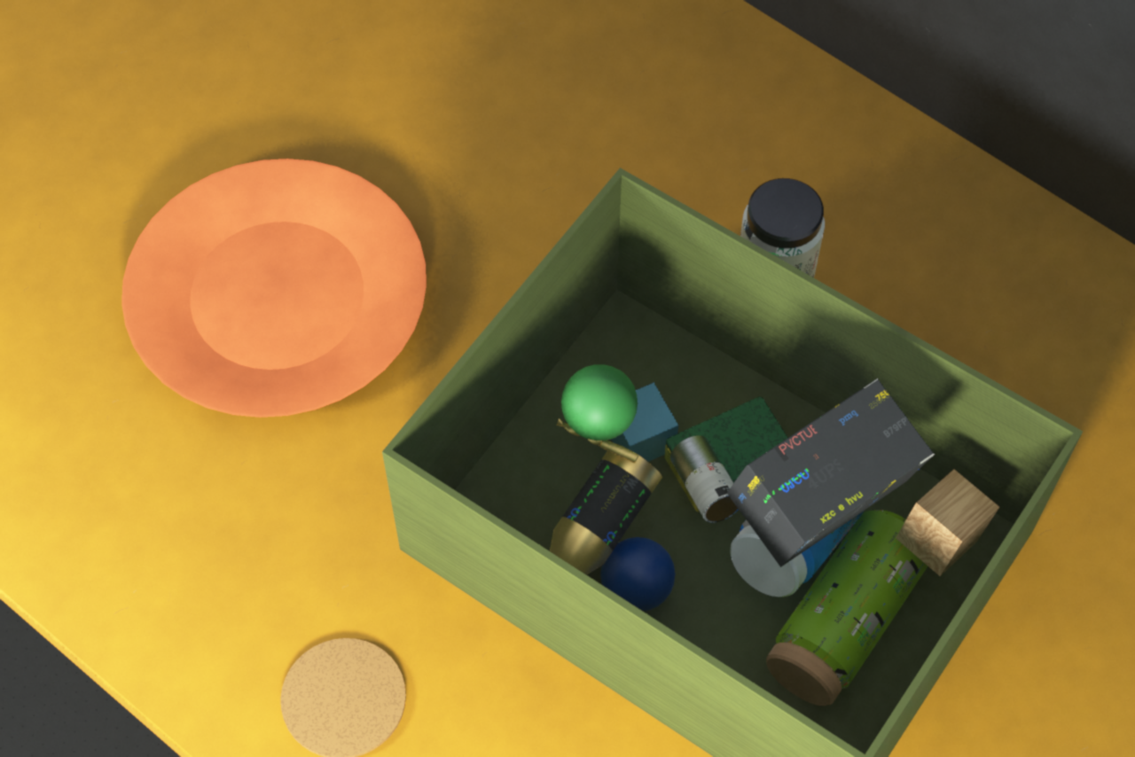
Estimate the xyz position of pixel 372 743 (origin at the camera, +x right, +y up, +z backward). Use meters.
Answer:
(-0.145, -0.272, -1.451)

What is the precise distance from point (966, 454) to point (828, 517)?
0.199m

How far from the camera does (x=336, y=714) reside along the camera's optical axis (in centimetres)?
146.2

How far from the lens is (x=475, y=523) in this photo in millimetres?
1378

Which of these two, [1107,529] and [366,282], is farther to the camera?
[366,282]

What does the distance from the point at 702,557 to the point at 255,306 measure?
433 mm

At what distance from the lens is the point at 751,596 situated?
1.509m

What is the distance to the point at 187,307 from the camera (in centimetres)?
163.5

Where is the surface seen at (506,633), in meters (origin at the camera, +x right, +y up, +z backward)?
(-0.047, -0.196, -1.498)

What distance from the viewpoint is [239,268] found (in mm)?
1654

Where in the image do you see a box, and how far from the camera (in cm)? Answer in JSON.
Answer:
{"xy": [829, 472], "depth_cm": 136.4}

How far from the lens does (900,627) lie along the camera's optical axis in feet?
4.911

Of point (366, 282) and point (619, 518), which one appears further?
point (366, 282)

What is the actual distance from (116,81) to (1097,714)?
100.1 centimetres

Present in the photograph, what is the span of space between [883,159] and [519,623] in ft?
1.780

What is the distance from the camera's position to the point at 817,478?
136.2 centimetres

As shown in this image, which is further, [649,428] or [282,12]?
[282,12]

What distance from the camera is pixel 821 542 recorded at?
1.443 metres
